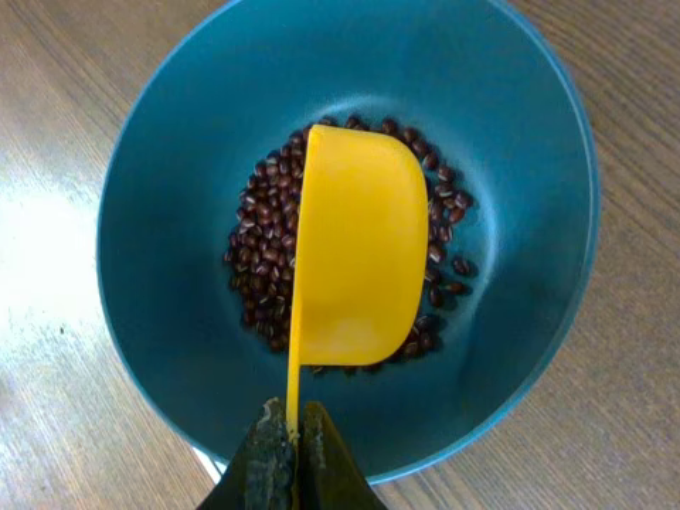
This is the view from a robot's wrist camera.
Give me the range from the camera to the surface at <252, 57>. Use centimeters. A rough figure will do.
It's 18 cm away.
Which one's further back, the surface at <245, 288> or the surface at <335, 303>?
That's the surface at <245, 288>.
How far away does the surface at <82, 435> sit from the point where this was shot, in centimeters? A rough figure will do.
About 28 cm.
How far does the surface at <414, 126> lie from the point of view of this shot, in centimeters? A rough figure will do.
20 cm or so.
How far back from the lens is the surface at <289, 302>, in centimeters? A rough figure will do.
21 cm or so.
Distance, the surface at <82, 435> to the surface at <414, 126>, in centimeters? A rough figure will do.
Roughly 28 cm.
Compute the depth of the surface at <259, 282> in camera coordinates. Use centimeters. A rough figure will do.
Close to 21 cm.
